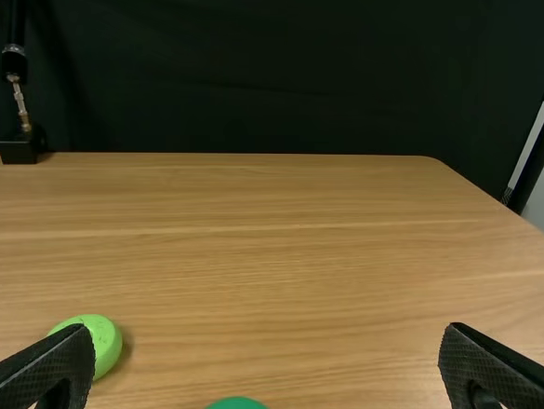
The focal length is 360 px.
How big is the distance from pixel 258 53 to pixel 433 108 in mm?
374

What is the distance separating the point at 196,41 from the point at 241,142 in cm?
19.6

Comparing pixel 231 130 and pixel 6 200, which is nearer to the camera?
pixel 6 200

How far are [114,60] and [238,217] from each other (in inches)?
15.34

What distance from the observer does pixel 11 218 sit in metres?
0.400

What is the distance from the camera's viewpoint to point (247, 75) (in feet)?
2.166

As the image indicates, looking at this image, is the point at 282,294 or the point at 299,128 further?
the point at 299,128

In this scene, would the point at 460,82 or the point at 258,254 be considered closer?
the point at 258,254

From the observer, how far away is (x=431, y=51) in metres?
0.688

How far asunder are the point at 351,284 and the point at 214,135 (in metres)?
0.449

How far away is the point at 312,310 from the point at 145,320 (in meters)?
0.144

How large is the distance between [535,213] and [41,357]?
3.722ft

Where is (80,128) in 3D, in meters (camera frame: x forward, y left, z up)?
(0.659, 0.355, 0.141)

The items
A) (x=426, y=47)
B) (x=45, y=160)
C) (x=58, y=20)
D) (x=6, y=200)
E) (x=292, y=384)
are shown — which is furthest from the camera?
(x=426, y=47)

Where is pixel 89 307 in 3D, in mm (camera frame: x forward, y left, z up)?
(299, 155, -88)

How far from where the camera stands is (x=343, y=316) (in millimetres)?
318

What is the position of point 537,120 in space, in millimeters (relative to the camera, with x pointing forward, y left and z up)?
(787, -572, 181)

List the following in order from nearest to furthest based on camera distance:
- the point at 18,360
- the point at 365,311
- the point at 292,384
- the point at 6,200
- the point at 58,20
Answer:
the point at 18,360 < the point at 292,384 < the point at 365,311 < the point at 6,200 < the point at 58,20

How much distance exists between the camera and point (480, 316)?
0.334 m

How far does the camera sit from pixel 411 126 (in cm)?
75.2

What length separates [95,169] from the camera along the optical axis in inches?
20.62

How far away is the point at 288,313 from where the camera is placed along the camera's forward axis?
31.5 centimetres

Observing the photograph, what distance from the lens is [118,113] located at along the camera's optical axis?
657 millimetres
